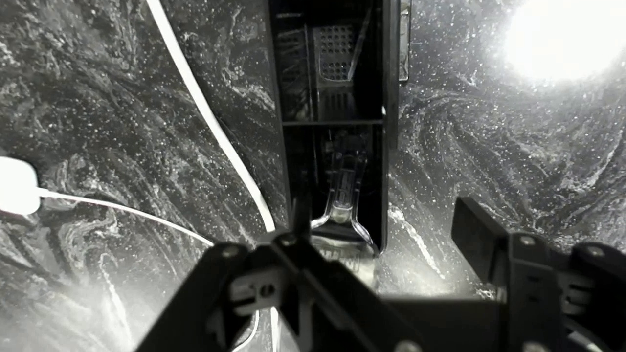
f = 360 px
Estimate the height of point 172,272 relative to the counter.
0.0 in
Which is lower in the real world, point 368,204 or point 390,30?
point 368,204
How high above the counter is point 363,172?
3.0 in
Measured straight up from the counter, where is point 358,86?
0.6 in
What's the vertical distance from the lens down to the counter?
12.3 in
